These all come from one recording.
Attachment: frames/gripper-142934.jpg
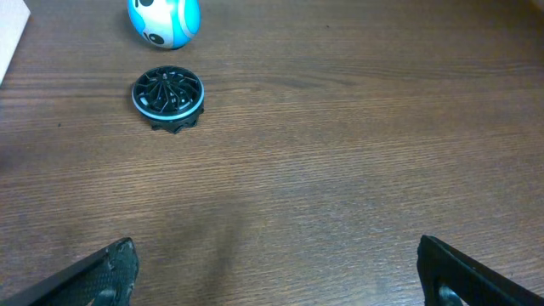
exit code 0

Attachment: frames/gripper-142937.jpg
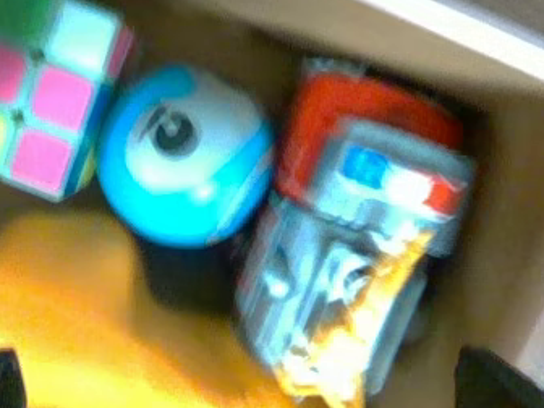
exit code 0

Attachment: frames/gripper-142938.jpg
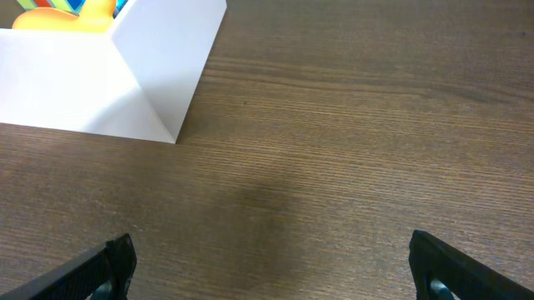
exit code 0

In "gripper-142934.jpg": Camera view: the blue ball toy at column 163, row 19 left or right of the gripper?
Left
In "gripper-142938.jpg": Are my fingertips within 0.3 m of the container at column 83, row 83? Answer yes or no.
Yes
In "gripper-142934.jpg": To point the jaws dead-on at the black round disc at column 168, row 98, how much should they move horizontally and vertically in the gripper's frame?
0.076 m to the left, 0.022 m up
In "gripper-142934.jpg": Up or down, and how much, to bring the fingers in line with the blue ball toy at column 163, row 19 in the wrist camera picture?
0.076 m up
